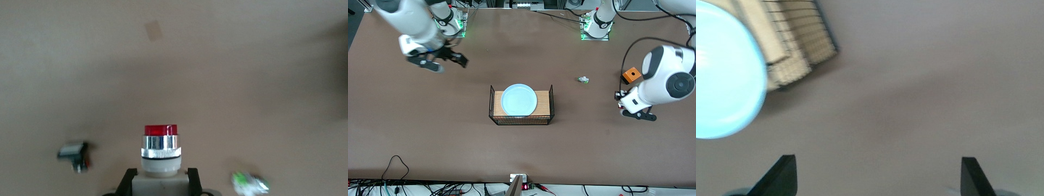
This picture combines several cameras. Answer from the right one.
> Right or left: which way to slide the gripper toward the plate located at x=710, y=68?
left
> Quick check: fingertips to the plate located at x=710, y=68, along the approach axis, how far? In mm, please. Roughly is fine. Number only.
208
